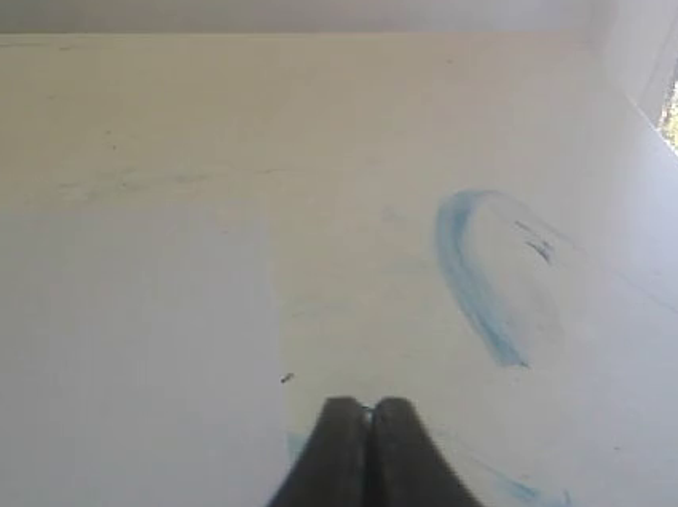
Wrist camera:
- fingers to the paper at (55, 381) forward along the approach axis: 197 millimeters
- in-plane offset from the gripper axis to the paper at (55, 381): 126 millimeters to the left / 97 millimeters down
